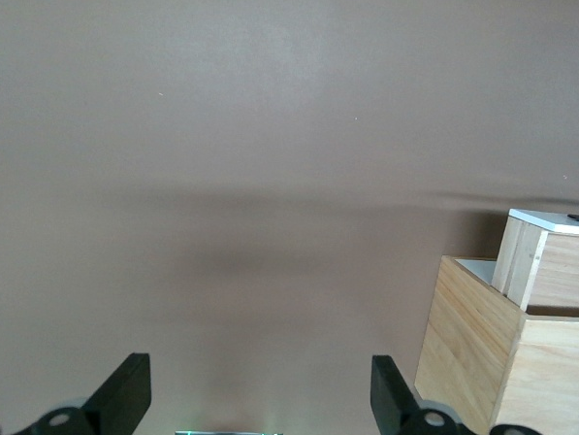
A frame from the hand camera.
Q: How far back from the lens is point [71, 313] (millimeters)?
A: 593
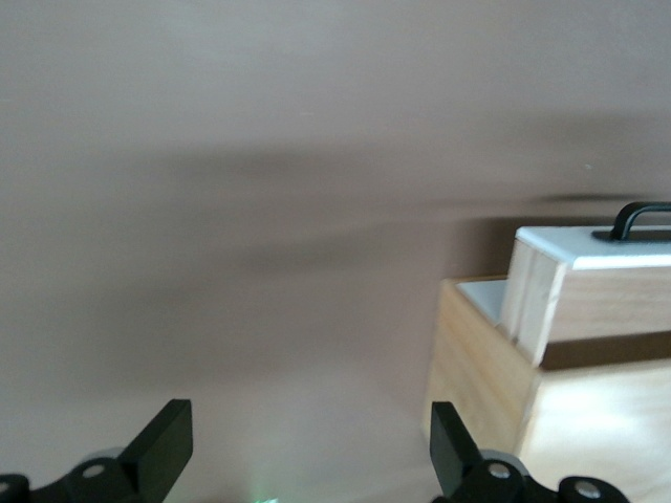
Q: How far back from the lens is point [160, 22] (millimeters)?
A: 365
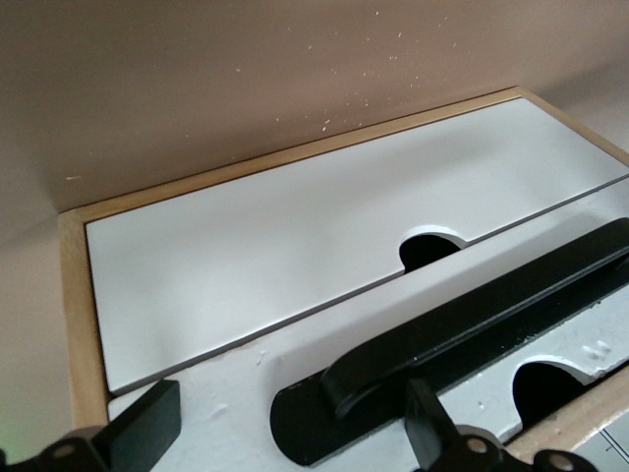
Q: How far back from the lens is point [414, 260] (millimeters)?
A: 206
